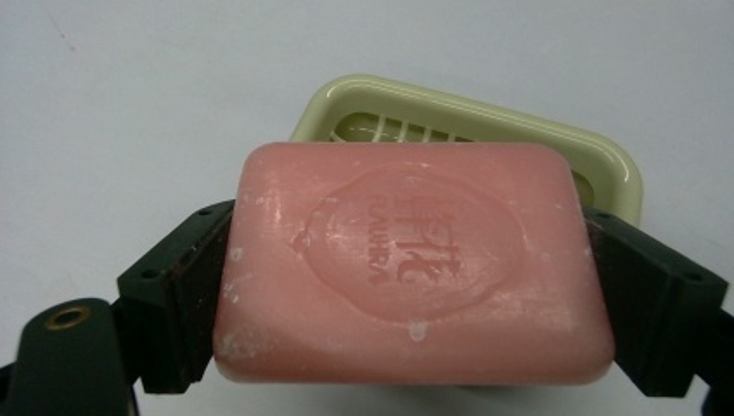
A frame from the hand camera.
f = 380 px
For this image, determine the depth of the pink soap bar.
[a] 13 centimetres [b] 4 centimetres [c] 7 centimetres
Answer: [c]
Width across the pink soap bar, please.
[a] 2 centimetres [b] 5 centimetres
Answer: [b]
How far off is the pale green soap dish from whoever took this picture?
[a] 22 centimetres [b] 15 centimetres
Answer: [b]
